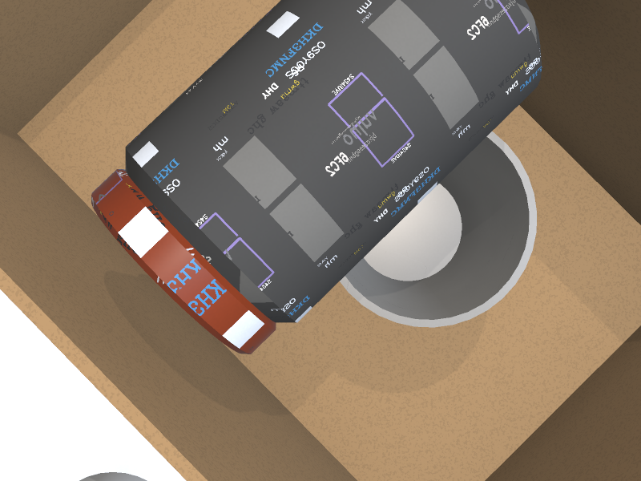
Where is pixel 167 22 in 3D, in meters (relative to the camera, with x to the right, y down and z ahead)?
(-0.078, -0.112, 0.387)

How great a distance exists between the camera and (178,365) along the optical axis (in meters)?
0.285

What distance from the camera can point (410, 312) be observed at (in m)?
0.308

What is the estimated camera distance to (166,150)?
223 millimetres

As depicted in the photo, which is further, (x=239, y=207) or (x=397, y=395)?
(x=397, y=395)

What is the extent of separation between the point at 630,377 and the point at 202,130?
9.09 inches

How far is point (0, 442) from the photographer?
0.386 meters

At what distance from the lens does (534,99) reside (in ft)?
1.181

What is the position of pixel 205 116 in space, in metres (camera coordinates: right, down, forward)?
(-0.034, -0.037, 0.224)

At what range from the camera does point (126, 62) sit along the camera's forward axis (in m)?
0.387

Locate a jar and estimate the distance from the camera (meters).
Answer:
(311, 150), 0.217 meters

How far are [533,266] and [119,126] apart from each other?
0.221 metres

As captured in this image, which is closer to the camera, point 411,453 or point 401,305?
point 401,305

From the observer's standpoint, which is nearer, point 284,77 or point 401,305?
point 284,77

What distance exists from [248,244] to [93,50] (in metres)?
0.211

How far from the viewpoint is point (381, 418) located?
1.247ft

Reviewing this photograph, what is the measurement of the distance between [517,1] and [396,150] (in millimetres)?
58

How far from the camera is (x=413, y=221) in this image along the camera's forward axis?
37.8cm
